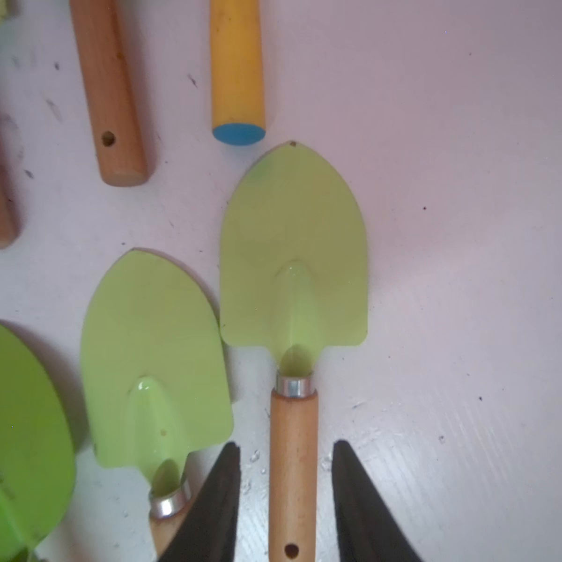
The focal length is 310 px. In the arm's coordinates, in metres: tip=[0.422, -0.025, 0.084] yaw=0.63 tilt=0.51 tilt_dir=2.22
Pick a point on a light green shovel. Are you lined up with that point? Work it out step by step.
Light green shovel: at (292, 273)
Going straight down, the gripper lands at: (287, 408)
Error right in the image: about 0.001 m
Error up in the image: about 0.056 m
Image right, in the arm's axes = (cos(yaw), sin(yaw)) = (cos(0.63), sin(0.63)) = (0.808, 0.589)
Image up, in the arm's axes = (-sin(yaw), cos(yaw)) = (-0.589, 0.808)
Move = error right * image right + error up * image up = 0.001 * (0.808, 0.589) + 0.056 * (-0.589, 0.808) = (-0.032, 0.046) m
Goal = tip + move = (0.422, -0.025) + (-0.032, 0.046) = (0.390, 0.021) m
Distance to move = sqrt((-0.032)^2 + 0.046^2) = 0.056 m
Lined up (within 0.02 m)? 0.056 >= 0.02, so no
